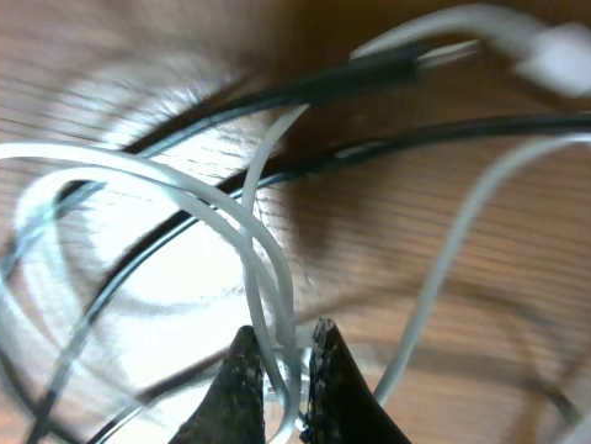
Report the depth value at the white plug @ (575, 56). Measure in mm. Reply in plain English.
Answer: Somewhere near 91 millimetres.
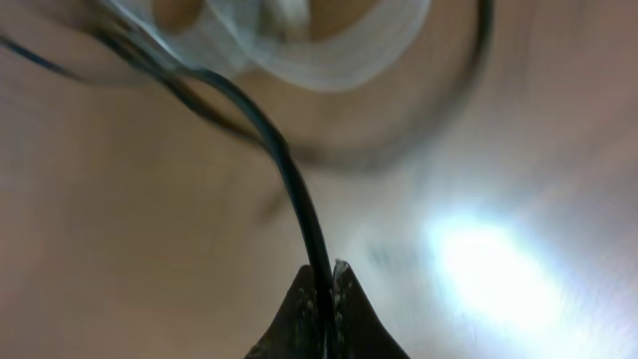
Report the depth value at the spot at (199, 164). Measure in mm. Reply in plain English.
Answer: Somewhere near 183 millimetres.
